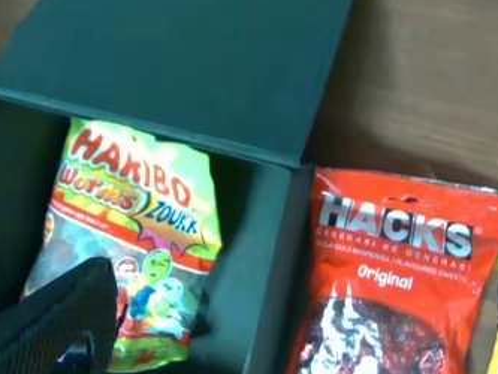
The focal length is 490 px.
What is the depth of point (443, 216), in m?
0.282
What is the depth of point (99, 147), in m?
0.337
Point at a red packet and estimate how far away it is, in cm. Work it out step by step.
Pixel: (406, 231)
Opposite edges: (312, 276), (479, 300)
Size in pixels = √((479 - 312)² + (300 - 276)²) = 169 px
Real size ≈ 9.5 cm
Distance = focal length × real size / size in pixels = 490 × 9.5 / 169 = 27.5 cm
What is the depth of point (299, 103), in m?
0.252
